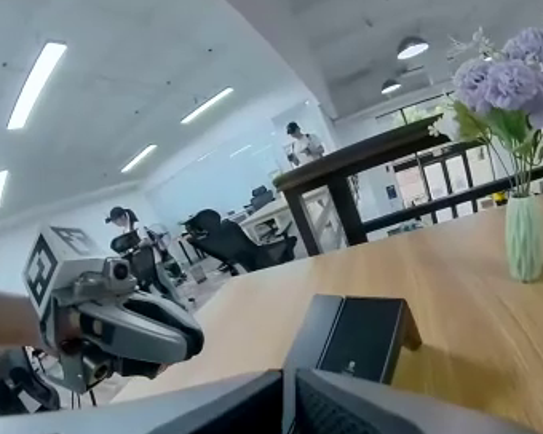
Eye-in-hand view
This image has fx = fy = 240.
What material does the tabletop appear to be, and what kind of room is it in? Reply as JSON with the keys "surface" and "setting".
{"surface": "wood", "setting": "office"}

Find the distance between the spot at (x=457, y=356) and the point located at (x=358, y=335). Answer in millimetres. Number only.
133

How far is the spot at (x=361, y=288) to the spot at (x=246, y=142) (millimetres)? Number only.
4941

From the camera, how far is the point located at (x=358, y=335) (millimetres)? Number only.
209

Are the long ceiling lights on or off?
On

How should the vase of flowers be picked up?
Gently around the vase, kept upright

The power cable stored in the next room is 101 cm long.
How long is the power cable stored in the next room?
101 cm

